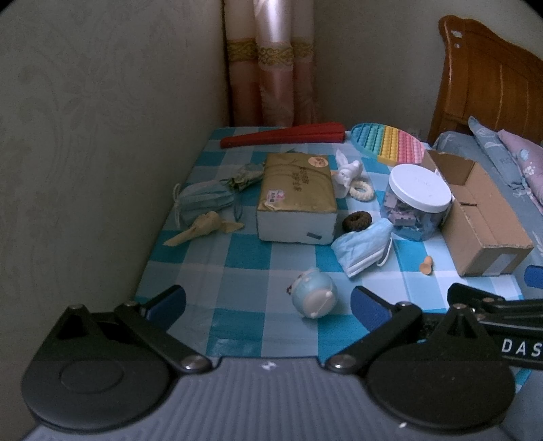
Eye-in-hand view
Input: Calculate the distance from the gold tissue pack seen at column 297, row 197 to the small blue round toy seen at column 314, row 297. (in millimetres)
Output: 122 mm
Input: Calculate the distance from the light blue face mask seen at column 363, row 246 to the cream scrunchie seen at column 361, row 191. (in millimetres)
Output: 151 mm
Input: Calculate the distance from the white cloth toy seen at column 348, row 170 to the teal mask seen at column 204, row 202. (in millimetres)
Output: 229 mm
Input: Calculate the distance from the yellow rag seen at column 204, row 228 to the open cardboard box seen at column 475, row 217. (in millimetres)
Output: 461 mm
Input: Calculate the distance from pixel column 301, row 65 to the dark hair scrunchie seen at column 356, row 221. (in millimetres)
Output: 530 mm
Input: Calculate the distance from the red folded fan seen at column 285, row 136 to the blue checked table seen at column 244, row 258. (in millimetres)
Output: 320 mm
